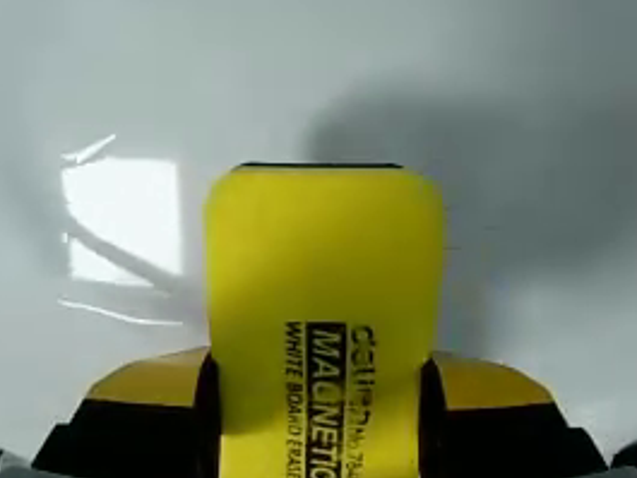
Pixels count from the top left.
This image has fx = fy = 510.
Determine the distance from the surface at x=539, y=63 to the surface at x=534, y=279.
2.9 in
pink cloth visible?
Nope
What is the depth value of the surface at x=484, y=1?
5.5 in
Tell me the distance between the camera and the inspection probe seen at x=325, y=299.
Inspection probe not found
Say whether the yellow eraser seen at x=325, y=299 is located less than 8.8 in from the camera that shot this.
Yep
